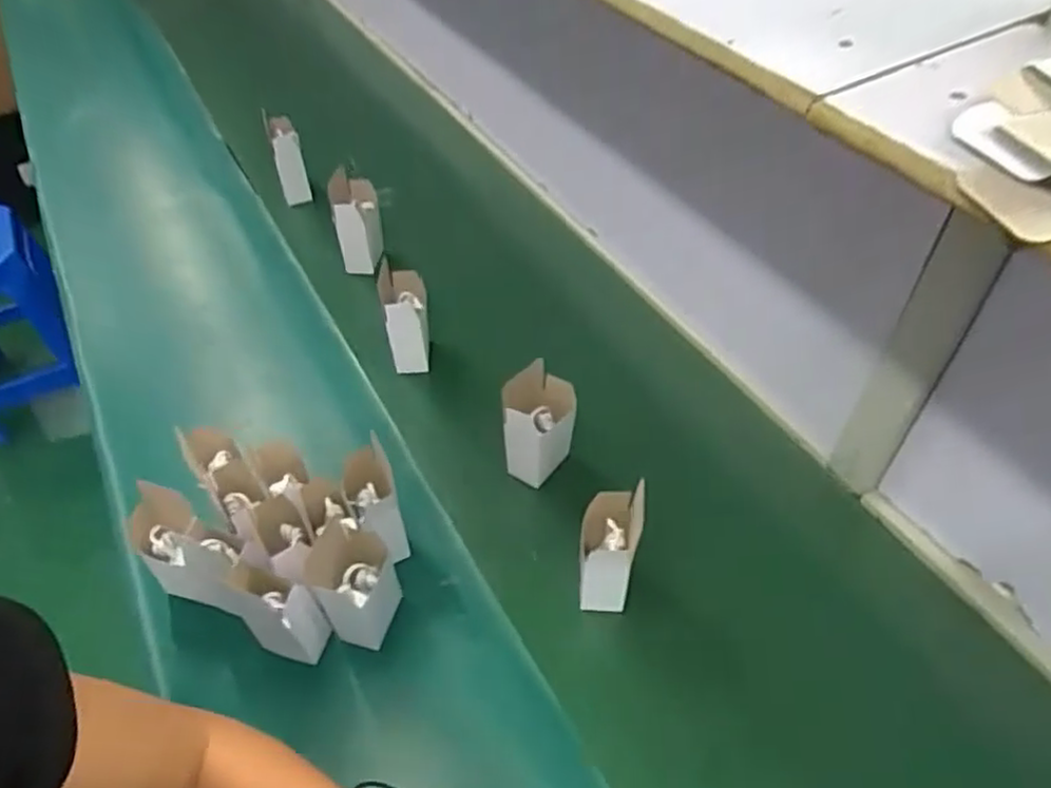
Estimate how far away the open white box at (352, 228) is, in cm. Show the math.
Edge pixels: (344, 167), (363, 277)
Actual size ≈ 16.2 cm
Apparent size = √((363 − 344)² + (277 − 167)²) = 112 px
Focal length ≈ 730 px
Depth = focal length × actual size ÷ apparent size = 730 × 16.2 ÷ 112 = 105.6 cm
